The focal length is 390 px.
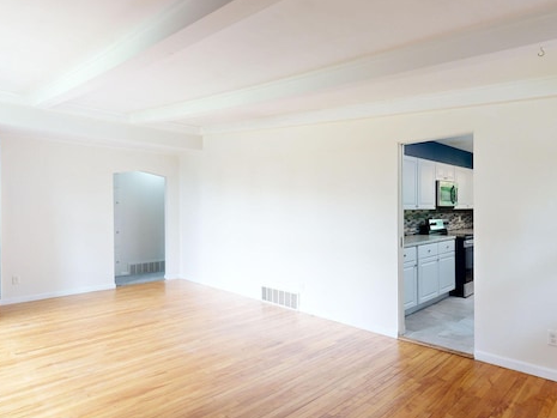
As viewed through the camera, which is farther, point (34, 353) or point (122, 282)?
point (122, 282)

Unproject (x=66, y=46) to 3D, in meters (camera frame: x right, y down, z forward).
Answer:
(-1.55, -1.21, 3.07)

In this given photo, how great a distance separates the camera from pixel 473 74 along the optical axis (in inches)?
122

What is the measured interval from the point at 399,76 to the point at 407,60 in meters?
0.16

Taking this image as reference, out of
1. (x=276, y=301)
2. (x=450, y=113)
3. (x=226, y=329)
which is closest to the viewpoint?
(x=450, y=113)

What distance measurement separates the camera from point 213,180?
6.69 m

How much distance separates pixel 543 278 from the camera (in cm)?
310

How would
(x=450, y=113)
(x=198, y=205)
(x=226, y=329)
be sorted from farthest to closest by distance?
(x=198, y=205) > (x=226, y=329) > (x=450, y=113)

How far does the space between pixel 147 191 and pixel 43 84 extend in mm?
4523

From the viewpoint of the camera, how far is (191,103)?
470 centimetres

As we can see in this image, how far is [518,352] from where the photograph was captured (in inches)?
128

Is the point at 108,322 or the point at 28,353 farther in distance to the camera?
the point at 108,322

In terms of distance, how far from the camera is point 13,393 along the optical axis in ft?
10.5

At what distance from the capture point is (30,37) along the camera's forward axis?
9.61ft

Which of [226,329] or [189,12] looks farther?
[226,329]

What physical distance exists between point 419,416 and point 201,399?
1586mm

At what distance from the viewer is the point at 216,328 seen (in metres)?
4.61

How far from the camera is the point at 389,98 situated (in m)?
4.02

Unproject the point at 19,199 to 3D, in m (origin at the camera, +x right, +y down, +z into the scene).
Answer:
(-3.68, -0.14, 6.02)

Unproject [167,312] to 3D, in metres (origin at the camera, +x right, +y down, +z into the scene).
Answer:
(-1.45, 1.37, 5.35)

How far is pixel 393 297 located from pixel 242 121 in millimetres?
3230

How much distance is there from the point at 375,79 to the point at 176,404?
9.40ft

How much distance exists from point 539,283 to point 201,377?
2.96m
